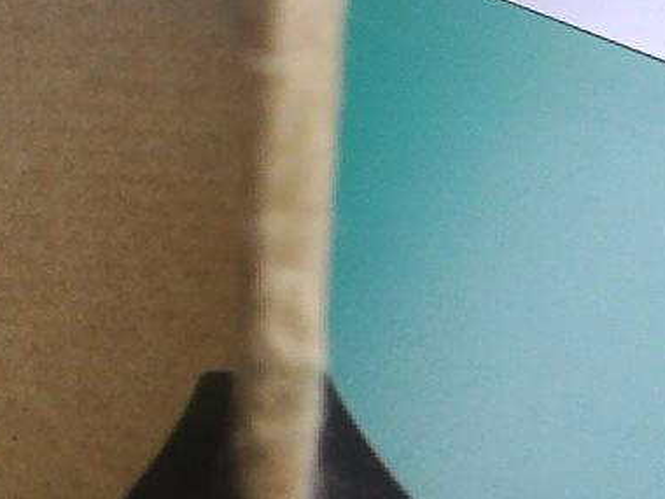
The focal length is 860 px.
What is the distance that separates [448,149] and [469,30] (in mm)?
86

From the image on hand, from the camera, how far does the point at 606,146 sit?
19.10 inches

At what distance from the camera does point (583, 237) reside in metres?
0.46

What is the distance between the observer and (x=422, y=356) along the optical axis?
1.431ft

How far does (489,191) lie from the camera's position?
477 mm

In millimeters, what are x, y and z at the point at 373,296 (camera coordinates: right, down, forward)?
(21, 24, 452)

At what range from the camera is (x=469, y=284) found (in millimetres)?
452

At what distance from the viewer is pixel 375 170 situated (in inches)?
19.16

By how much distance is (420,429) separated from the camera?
1.376 feet

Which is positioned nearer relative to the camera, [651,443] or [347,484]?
[347,484]

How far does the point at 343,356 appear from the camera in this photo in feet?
1.44

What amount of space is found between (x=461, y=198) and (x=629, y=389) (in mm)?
126

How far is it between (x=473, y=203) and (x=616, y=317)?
0.09 meters

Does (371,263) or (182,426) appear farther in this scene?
(371,263)

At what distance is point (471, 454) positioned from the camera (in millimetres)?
413

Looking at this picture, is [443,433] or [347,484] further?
[443,433]

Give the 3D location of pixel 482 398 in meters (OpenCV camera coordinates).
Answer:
(0.070, 0.070, 0.425)

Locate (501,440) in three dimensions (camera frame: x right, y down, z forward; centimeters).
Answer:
(7.7, 8.8, 41.5)

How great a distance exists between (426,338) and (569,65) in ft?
0.62

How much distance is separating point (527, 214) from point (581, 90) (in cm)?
8.8

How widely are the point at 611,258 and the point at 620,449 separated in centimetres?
9.6
